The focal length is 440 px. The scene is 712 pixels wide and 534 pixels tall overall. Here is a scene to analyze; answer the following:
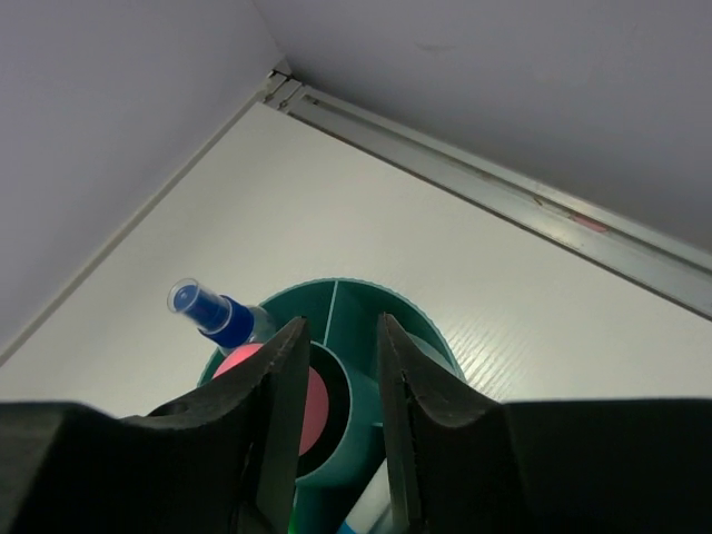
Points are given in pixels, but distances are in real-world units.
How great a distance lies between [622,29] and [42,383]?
1.764ft

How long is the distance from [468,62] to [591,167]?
0.120 metres

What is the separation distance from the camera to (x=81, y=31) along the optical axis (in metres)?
0.400

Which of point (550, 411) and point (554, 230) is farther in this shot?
point (554, 230)

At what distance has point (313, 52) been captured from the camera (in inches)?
19.13

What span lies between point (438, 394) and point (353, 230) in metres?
0.301

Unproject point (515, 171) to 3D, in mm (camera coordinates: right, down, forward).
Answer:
(135, -84, 375)

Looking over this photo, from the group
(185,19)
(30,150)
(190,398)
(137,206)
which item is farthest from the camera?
(137,206)

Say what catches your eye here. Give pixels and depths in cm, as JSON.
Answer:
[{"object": "blue-capped pen", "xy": [209, 310], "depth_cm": 20.3}]

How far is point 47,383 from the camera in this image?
1.370ft

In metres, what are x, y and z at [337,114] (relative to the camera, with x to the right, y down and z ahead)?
(-0.022, -0.170, 0.479)

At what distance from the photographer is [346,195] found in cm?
39.9

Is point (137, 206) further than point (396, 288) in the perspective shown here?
Yes

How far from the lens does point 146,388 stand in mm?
374

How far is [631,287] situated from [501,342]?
0.088m

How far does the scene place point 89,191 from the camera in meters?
0.474

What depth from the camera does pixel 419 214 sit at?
0.363 meters

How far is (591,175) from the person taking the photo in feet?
1.075
